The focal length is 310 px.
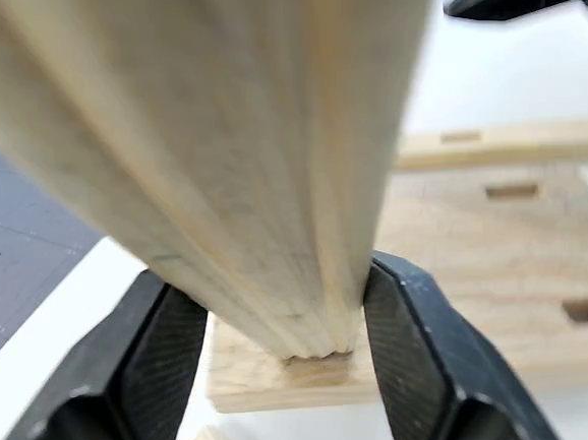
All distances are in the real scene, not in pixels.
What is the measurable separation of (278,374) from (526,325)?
10.2 cm

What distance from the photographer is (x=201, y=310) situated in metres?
0.075

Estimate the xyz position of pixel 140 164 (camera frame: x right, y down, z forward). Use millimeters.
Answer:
(-21, -8, 44)

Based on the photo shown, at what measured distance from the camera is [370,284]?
3.02 inches

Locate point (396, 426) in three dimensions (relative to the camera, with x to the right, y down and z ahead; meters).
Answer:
(0.022, 0.044, 0.063)

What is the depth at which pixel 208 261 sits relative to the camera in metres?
0.060

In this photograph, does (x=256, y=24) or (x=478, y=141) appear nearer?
(x=256, y=24)

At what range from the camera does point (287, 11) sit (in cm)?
3.3

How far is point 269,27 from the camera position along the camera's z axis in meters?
0.033

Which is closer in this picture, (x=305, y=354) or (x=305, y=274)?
(x=305, y=274)

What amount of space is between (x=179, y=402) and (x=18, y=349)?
305 millimetres

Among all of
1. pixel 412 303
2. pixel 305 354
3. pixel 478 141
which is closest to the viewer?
pixel 412 303

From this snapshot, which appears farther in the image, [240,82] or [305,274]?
[305,274]

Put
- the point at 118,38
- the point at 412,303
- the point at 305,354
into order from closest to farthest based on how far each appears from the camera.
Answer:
the point at 118,38, the point at 412,303, the point at 305,354

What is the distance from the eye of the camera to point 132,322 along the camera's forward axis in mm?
58

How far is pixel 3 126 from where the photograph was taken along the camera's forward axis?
0.125ft

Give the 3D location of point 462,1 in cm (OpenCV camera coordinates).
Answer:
(8.9, -11.6, 17.2)

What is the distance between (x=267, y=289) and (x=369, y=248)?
25 millimetres

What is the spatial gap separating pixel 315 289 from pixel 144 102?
0.051 m

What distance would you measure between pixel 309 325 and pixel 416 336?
0.130ft

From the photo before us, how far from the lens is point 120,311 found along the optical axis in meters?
0.060

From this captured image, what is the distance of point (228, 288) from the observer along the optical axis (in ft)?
0.224

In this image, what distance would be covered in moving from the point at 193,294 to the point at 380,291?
0.143 feet
